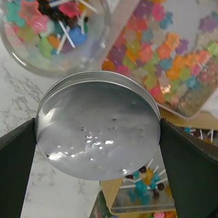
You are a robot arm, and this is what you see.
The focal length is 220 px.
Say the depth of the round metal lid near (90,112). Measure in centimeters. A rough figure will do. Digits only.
14
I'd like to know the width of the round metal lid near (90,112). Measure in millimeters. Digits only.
82
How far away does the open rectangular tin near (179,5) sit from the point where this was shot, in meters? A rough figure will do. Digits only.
0.28
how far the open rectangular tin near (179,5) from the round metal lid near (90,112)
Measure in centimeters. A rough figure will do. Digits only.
22
